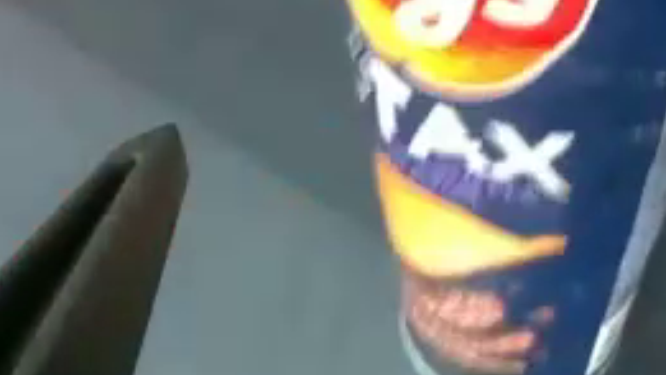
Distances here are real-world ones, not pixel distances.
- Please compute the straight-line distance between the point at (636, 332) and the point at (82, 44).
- ~23.6 cm.
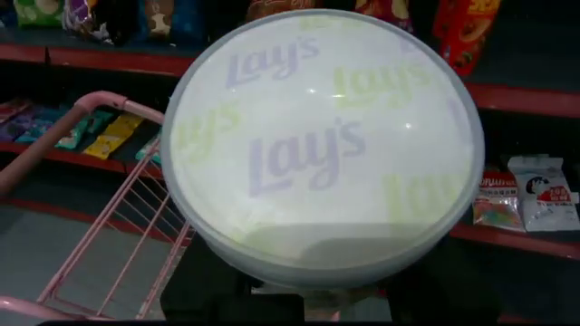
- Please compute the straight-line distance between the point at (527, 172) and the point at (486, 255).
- ~47.0 cm.
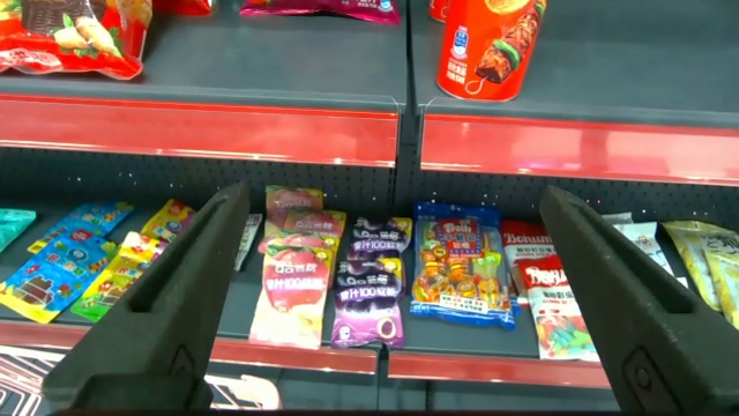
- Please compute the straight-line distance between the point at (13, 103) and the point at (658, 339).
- ~40.7 cm.
